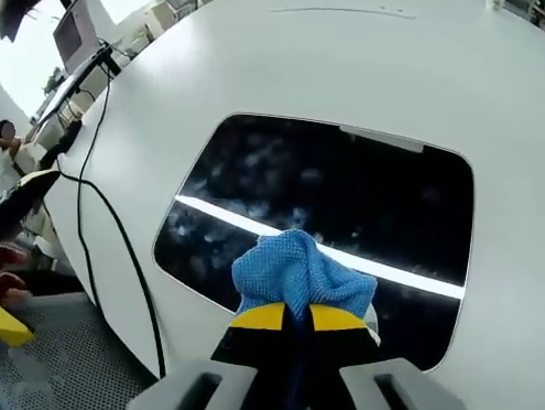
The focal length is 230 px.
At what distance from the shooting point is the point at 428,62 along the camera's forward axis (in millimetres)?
194

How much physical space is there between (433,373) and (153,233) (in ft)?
0.789

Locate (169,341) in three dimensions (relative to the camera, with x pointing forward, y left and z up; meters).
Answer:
(0.145, 0.082, -0.106)

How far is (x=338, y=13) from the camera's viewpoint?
0.986 ft

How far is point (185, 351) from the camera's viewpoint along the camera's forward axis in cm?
13.8

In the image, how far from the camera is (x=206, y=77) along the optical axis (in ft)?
0.934

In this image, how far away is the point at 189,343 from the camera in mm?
140

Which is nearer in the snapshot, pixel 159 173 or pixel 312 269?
pixel 312 269

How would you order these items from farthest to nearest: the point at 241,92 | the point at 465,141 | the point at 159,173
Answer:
the point at 241,92, the point at 159,173, the point at 465,141

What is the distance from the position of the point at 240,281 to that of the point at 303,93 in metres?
0.187

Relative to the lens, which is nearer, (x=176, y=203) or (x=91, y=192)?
(x=176, y=203)

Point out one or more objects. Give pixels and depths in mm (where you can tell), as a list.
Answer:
- black cable [112, 211]
- mirror [360, 197]
- white table [338, 54]: 233 mm
- blue cloth [300, 273]: 111 mm

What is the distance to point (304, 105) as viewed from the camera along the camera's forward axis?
20.4 centimetres

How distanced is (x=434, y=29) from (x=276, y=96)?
0.319 metres

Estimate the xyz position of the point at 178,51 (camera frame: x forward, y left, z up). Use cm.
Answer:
(39.6, 21.1, 33.4)

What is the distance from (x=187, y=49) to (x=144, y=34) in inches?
172.90

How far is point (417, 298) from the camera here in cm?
10.9

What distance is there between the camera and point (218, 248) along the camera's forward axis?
16.1 cm
